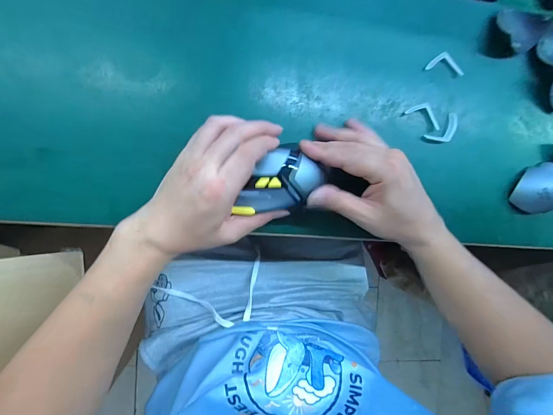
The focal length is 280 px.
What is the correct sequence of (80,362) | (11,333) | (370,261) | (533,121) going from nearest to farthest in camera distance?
(80,362)
(11,333)
(533,121)
(370,261)

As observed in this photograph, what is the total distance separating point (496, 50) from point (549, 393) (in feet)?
1.221

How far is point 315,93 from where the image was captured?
329mm

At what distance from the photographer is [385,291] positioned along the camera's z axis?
3.576ft

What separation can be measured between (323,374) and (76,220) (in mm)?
328

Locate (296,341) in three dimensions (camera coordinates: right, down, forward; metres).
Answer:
(0.024, 0.163, 0.346)

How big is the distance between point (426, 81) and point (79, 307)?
44.3cm

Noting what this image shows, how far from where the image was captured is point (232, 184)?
249 mm

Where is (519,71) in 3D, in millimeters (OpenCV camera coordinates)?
(310, -173, 363)

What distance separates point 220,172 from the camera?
243 mm

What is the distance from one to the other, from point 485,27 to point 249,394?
0.516 metres

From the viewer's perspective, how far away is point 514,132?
373mm

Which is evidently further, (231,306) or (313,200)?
(231,306)

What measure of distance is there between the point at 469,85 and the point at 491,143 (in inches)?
3.09

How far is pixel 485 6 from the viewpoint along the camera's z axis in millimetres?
360

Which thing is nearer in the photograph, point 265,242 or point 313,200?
point 313,200

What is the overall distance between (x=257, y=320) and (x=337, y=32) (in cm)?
38.5

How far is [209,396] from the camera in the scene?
0.296 meters

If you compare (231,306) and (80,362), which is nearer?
(80,362)

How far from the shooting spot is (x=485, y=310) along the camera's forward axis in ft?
0.962

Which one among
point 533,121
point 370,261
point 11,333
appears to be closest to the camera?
point 11,333

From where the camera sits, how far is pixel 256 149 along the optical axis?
0.256 metres

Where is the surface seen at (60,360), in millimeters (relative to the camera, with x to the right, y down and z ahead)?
(-183, 130, 242)
